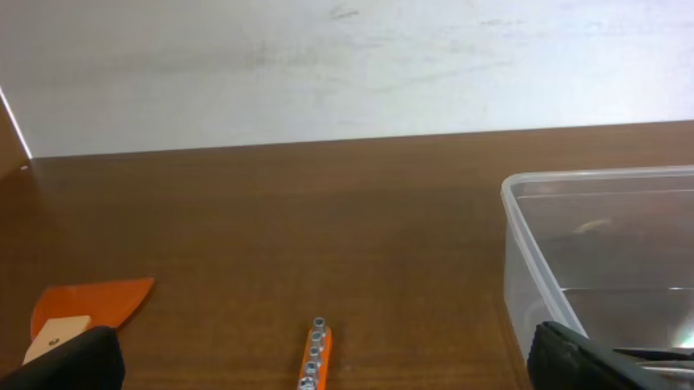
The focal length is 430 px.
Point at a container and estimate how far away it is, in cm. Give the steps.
Location: (629, 247)
Edges: (624, 170), (632, 347)
Apparent size = √((632 - 624)² + (347 - 170)²) = 177 px
True size ≈ 11.8 cm
Depth = focal length · true size / apparent size = 430 · 11.8 / 177 = 28.7 cm
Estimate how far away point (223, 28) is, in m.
0.574
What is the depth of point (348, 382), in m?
0.279
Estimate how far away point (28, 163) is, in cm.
67.0
